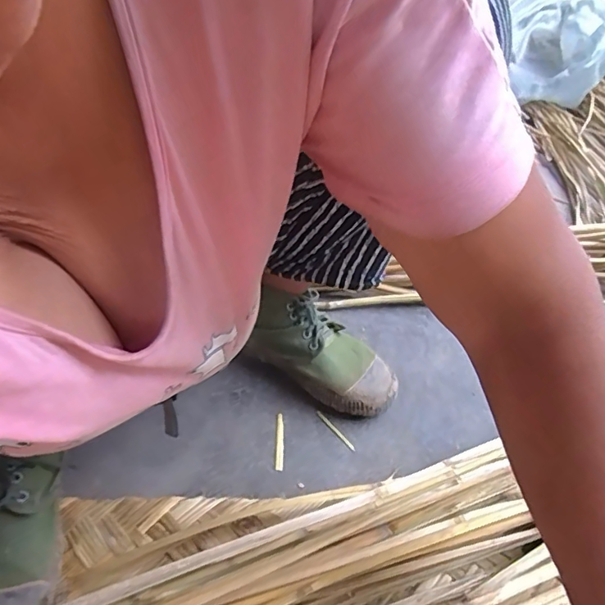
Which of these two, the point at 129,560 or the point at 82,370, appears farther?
the point at 129,560

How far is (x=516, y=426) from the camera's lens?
0.866ft

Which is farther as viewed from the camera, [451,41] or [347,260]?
[347,260]

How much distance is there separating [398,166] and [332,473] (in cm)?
37.7

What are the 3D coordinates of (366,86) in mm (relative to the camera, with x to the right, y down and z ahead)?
(24, -82, 183)

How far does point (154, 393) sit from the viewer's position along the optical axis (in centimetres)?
29.5

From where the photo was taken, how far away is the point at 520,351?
24.3 centimetres

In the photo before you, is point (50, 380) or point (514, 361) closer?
point (50, 380)

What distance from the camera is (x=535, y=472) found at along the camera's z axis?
0.259 meters

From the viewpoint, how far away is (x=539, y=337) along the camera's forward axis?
0.233m

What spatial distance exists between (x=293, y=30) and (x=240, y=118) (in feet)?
0.135

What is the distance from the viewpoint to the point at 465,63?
18.1cm

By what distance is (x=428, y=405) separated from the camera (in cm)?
57.0

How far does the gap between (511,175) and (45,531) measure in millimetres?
433

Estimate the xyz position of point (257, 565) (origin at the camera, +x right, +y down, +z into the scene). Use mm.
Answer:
(-33, 195, 359)

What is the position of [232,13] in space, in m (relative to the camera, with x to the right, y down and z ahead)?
(-0.024, -0.100, 0.168)

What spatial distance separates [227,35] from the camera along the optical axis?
17.4cm

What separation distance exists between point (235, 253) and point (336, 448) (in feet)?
1.073

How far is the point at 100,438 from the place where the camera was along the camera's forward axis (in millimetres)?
544

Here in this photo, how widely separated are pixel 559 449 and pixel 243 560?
9.56 inches

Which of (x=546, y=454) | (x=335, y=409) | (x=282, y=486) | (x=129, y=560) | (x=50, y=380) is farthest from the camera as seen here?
(x=335, y=409)

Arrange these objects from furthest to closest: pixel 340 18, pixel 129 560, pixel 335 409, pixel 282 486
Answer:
1. pixel 335 409
2. pixel 282 486
3. pixel 129 560
4. pixel 340 18

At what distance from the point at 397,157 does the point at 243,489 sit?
1.261ft
